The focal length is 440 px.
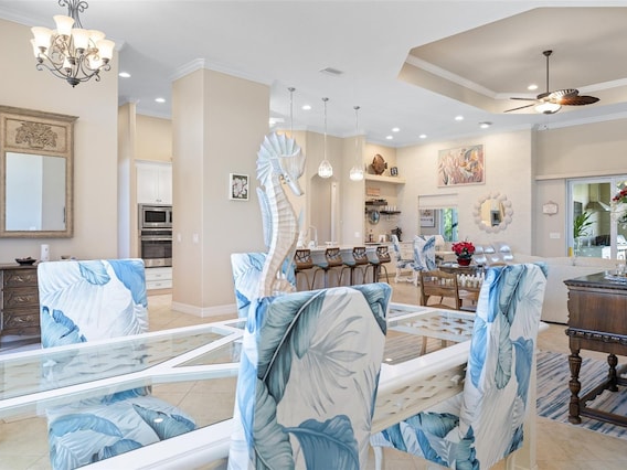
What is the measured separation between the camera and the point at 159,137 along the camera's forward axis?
8280 mm

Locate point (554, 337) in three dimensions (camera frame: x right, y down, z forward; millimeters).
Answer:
(2696, 1141, 4871)

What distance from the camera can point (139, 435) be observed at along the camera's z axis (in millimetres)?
1493

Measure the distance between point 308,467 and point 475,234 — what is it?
9828mm

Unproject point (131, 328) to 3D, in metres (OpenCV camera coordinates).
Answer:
(-0.87, 0.45, 2.11)

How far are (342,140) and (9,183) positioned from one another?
7305 millimetres

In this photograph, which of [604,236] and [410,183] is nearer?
[604,236]

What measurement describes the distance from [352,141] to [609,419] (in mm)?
8231

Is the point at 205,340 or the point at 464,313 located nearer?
the point at 205,340

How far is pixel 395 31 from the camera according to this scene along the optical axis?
4913mm

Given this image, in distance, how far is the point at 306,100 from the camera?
25.0ft

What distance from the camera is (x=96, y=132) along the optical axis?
4.91 metres

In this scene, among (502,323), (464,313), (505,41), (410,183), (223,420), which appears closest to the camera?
(223,420)

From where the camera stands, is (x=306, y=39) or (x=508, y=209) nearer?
(x=306, y=39)

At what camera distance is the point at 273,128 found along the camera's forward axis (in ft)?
31.8

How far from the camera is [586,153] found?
8.66m

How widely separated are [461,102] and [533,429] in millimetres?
6643

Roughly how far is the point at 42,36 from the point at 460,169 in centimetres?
877

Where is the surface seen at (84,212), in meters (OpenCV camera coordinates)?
(-2.51, -0.25, 4.83)

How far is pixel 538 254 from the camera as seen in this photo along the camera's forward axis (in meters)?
9.32

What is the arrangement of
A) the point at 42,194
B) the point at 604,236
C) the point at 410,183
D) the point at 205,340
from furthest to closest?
1. the point at 410,183
2. the point at 604,236
3. the point at 42,194
4. the point at 205,340

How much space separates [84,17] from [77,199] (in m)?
1.89

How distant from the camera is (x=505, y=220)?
9.47m
